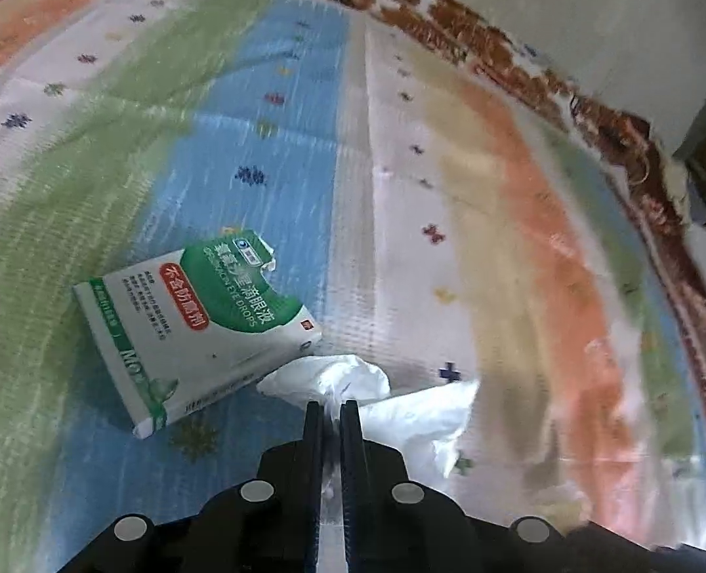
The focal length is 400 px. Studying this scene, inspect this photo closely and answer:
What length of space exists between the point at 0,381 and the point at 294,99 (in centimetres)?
31.1

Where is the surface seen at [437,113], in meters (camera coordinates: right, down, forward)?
(0.102, -0.206, 0.442)

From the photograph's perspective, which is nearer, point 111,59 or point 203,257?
point 203,257

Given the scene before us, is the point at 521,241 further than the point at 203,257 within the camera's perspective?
Yes

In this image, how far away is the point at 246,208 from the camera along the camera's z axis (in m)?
0.237

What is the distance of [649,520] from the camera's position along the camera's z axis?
244 millimetres

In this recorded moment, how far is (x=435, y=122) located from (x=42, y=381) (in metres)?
0.431

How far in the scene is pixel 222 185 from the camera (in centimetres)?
23.9

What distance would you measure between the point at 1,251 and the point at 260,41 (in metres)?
0.351

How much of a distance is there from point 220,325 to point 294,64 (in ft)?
1.073

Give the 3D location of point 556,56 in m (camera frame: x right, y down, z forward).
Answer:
(0.524, -0.595, 0.815)

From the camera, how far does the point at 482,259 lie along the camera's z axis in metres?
0.311

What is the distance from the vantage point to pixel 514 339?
27.5cm

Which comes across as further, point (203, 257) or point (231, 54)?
point (231, 54)

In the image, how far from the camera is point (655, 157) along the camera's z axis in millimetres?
844

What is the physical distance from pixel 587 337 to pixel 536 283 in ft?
0.246

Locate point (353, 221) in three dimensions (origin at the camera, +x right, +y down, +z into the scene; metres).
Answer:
(0.000, -0.044, 0.269)

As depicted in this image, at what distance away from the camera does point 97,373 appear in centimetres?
14.6

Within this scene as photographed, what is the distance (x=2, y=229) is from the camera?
155mm

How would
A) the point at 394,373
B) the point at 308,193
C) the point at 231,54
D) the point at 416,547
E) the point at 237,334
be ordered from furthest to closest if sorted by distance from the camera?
the point at 231,54
the point at 308,193
the point at 394,373
the point at 237,334
the point at 416,547

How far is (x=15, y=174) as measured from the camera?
6.86 inches

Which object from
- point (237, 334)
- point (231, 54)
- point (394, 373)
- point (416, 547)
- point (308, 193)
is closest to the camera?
point (416, 547)

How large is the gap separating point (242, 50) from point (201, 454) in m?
0.379
